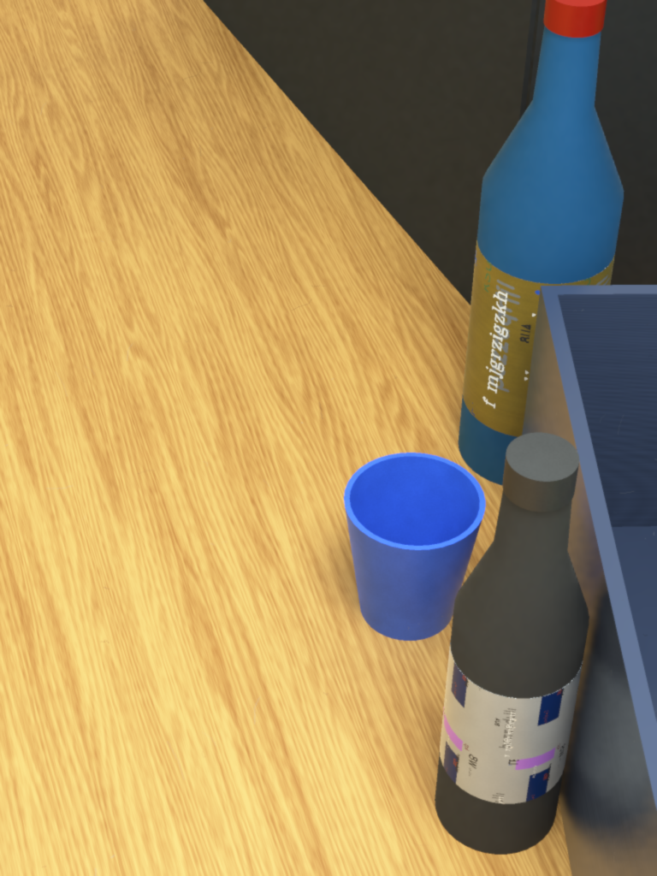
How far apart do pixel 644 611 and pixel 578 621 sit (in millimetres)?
214

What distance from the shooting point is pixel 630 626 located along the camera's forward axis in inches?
29.35

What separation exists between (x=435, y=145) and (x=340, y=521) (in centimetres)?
28.4

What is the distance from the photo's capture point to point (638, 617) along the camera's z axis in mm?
978

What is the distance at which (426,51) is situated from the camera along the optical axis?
1.147m

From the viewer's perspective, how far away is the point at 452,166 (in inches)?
45.60

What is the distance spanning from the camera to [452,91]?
44.45 inches

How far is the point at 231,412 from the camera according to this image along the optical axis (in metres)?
1.103

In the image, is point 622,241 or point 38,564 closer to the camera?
point 38,564

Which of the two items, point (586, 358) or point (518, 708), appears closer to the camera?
point (518, 708)

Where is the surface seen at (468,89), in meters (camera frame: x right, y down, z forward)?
(0.087, -0.216, 1.108)

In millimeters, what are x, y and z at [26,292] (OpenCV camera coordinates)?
(-201, -96, 1190)

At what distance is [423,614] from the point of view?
94.8 cm

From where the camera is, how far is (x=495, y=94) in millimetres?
1078

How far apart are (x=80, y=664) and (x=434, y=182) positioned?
16.82 inches

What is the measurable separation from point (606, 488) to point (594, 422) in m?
0.052

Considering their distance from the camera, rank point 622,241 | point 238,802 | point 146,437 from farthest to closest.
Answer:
point 622,241 → point 146,437 → point 238,802
